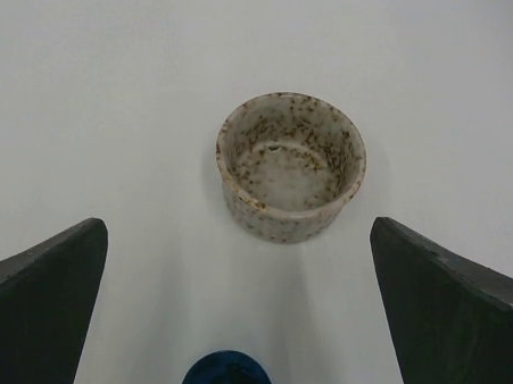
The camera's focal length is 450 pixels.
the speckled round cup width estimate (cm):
6.9
